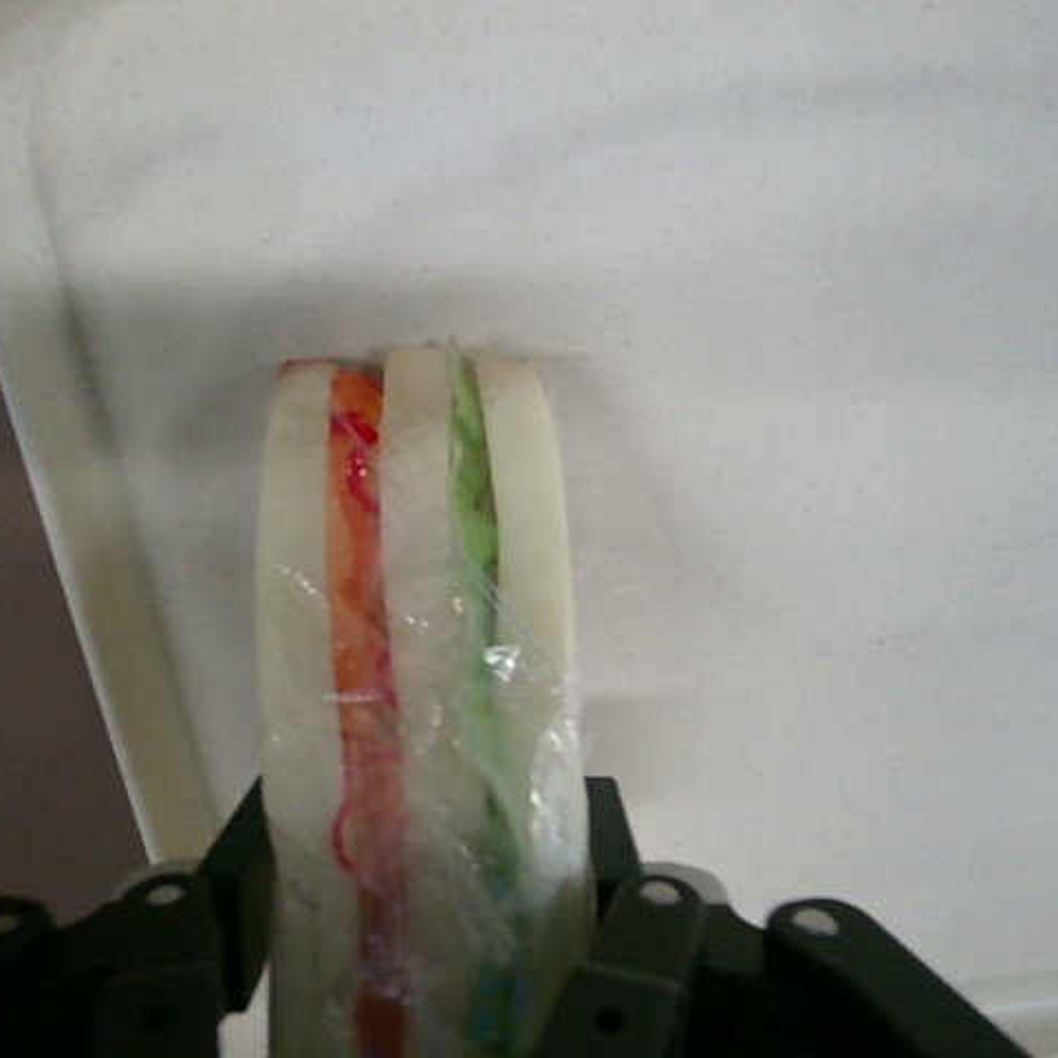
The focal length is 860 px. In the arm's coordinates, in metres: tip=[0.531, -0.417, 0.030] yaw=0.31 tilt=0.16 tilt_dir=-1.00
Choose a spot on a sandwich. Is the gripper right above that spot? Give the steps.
Sandwich: at (422, 662)
Where the gripper would land: (443, 735)
Gap right in the image ≈ 0.000 m
Gap up in the image ≈ 0.048 m
Image right, in the arm's axes = (cos(yaw), sin(yaw)) = (cos(0.31), sin(0.31)) = (0.952, 0.305)
Image up, in the arm's axes = (-sin(yaw), cos(yaw)) = (-0.305, 0.952)
Move = gap right × image right + gap up × image up = 0.000 × (0.952, 0.305) + 0.048 × (-0.305, 0.952) = (-0.015, 0.046) m
Goal = tip + move = (0.531, -0.417) + (-0.015, 0.046) = (0.516, -0.371) m
Length of the move = √((-0.015)² + 0.046²) = 0.048 m
Lined up (within 0.02 m)? 0.048 ≥ 0.02, so no
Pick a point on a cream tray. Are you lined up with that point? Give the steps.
Cream tray: at (851, 331)
Where the gripper would land: (443, 735)
Gap right in the image ≈ 0.081 m
Gap up in the image ≈ 0.088 m
Image right, in the arm's axes = (cos(yaw), sin(yaw)) = (cos(0.31), sin(0.31)) = (0.952, 0.305)
Image up, in the arm's axes = (-sin(yaw), cos(yaw)) = (-0.305, 0.952)
Move = gap right × image right + gap up × image up = 0.081 × (0.952, 0.305) + 0.088 × (-0.305, 0.952) = (0.050, 0.108) m
Goal = tip + move = (0.531, -0.417) + (0.050, 0.108) = (0.581, -0.309) m
Length of the move = √(0.050² + 0.108²) = 0.119 m
Lined up (within 0.02 m)? 0.119 ≥ 0.02, so no
